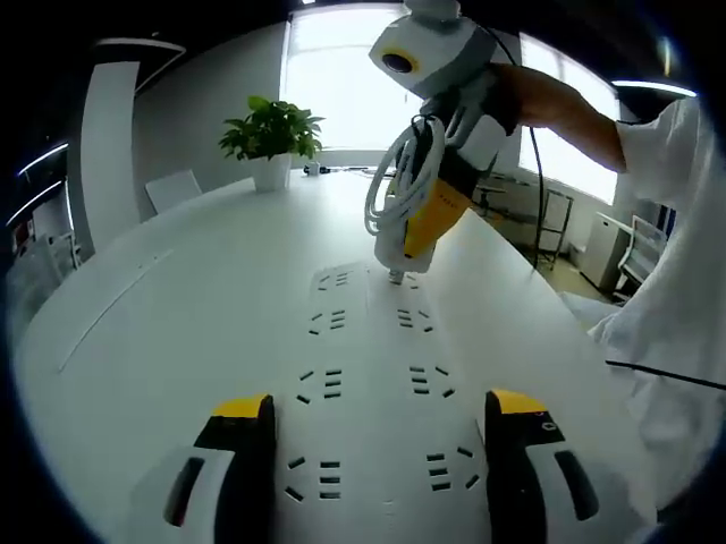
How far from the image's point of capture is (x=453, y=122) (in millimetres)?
116

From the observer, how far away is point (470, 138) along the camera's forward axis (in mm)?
104

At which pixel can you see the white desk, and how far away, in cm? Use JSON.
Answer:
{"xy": [170, 295], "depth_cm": 20.6}

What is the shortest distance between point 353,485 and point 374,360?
0.063 metres

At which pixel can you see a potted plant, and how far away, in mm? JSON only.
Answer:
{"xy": [270, 128], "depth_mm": 603}

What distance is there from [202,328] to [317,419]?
14.9 centimetres

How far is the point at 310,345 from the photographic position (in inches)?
5.05

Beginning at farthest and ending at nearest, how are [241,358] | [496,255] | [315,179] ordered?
1. [315,179]
2. [496,255]
3. [241,358]

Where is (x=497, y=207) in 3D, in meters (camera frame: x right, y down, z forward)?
(1.245, -0.774, 2.083)

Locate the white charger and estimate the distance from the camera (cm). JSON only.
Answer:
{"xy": [394, 247], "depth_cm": 15.1}

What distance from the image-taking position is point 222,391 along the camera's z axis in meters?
0.122

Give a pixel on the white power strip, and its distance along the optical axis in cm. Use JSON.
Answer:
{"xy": [369, 380], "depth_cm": 10.6}

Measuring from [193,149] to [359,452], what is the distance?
296.9cm

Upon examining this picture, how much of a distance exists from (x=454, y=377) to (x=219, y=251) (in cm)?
34.6

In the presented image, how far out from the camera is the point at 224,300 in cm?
20.3

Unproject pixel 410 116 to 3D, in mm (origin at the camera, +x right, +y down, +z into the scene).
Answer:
(348, -1589, 1826)

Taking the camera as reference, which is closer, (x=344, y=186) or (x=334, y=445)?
(x=334, y=445)

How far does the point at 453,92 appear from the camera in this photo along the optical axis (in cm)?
12.1

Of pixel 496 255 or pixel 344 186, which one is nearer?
pixel 496 255

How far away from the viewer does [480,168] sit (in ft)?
0.374

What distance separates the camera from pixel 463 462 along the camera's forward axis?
0.070 meters
